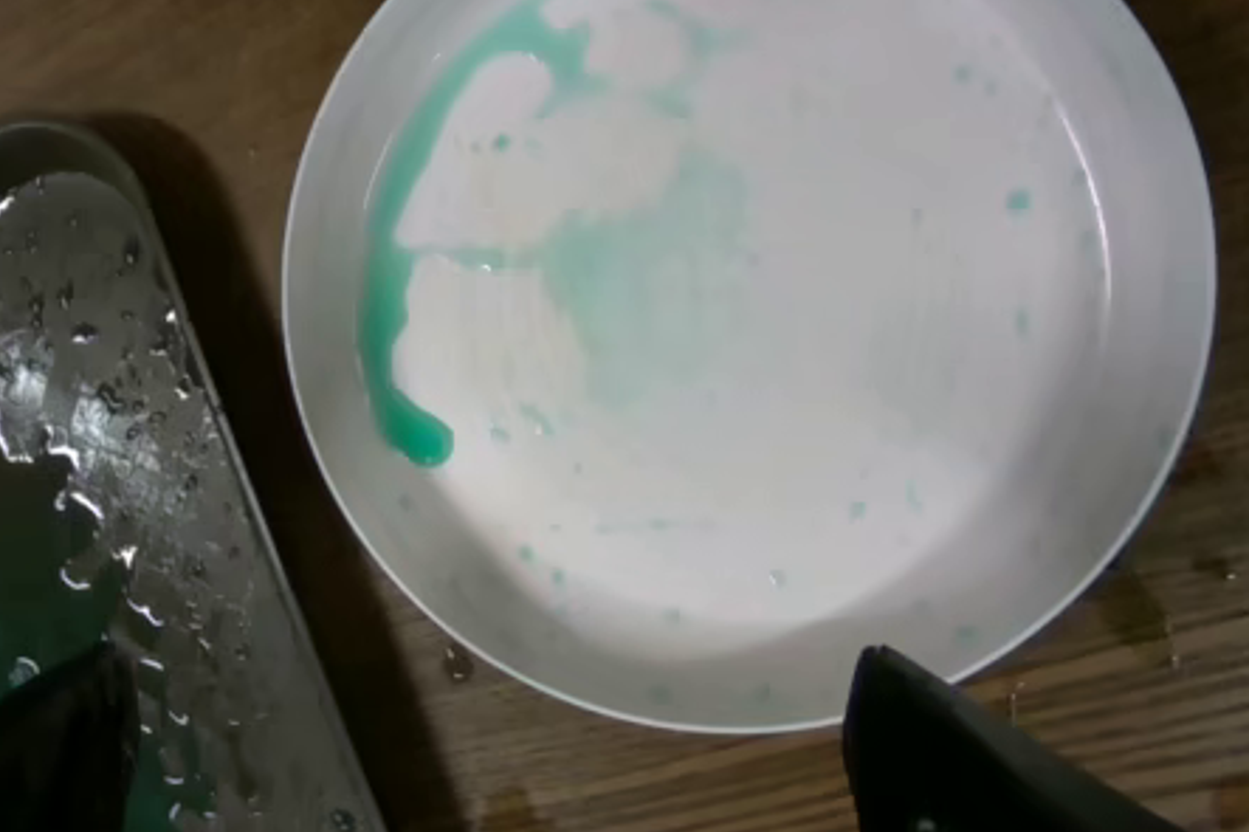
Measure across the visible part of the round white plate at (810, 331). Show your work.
True size: about 19.4 cm
Edges: (283, 291), (1216, 291)
Apparent size = 1216 - 283 = 933 px
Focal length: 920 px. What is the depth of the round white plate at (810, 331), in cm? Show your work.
Distance = focal length * true size / apparent size = 920 * 19.4 / 933 = 19.1 cm
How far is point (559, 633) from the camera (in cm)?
22.3
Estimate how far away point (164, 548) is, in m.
0.262
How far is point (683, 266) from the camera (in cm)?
21.7
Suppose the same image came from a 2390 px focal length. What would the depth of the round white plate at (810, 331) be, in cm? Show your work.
Distance = focal length * true size / apparent size = 2390 * 19.4 / 933 = 49.7 cm
